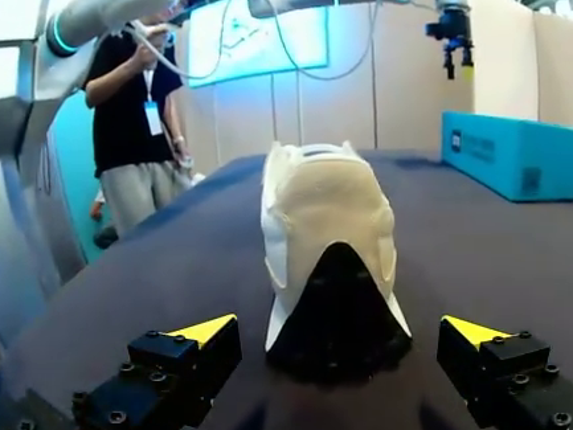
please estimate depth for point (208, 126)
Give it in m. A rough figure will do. 2.2 m.
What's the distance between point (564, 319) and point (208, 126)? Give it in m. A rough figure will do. 2.4 m.
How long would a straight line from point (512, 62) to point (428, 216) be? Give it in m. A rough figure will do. 1.9 m.
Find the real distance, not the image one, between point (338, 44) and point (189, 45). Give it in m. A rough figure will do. 1.1 m.
